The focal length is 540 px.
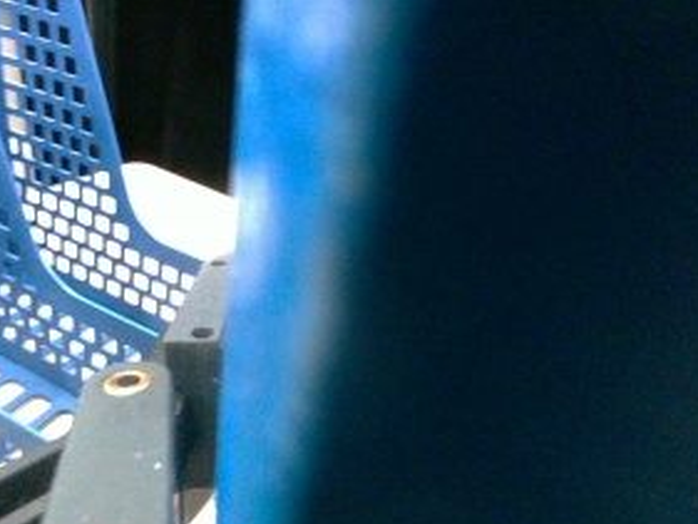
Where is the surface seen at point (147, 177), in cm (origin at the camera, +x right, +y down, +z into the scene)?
(-25.3, -10.6, 65.7)

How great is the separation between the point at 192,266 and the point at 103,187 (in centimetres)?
8.5

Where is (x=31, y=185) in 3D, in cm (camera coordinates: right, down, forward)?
(-23.8, -5.8, 38.3)

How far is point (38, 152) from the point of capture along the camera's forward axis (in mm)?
373

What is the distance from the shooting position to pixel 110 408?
66 millimetres

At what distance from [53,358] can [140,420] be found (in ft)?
1.08

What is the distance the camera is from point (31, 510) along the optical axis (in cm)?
5.8

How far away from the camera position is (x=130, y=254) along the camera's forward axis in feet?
1.28

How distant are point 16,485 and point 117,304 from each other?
363 mm

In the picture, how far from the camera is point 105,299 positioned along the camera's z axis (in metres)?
0.40

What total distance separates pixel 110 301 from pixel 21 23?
20.3cm

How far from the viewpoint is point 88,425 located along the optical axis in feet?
0.20

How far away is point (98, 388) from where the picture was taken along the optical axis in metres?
0.07

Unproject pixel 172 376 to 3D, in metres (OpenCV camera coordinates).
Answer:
(-0.026, 0.017, 0.076)

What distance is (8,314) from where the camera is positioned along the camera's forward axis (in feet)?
1.10

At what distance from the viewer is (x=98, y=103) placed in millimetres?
337
